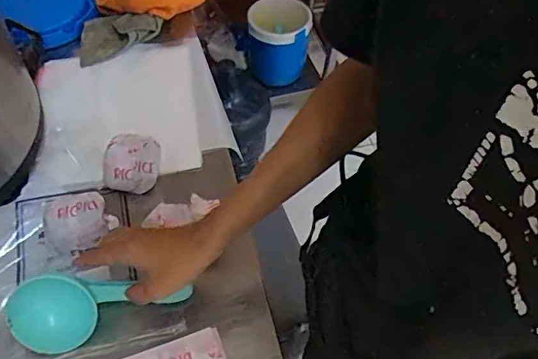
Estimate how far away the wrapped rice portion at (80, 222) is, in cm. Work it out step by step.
Edges: (43, 222), (119, 222)
True span ≈ 9.9 cm
Span in pixels = 119 - 43 = 76 px
Focal length ≈ 490 px
Depth = focal length × true span / span in pixels = 490 × 9.9 / 76 = 63.8 cm
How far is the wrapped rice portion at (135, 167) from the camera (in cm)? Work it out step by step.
Edges: (132, 133), (133, 193)
True span ≈ 8.5 cm
Span in pixels = √((133 - 132)² + (193 - 133)²) = 60 px
Depth = focal length × true span / span in pixels = 490 × 8.5 / 60 = 69.4 cm
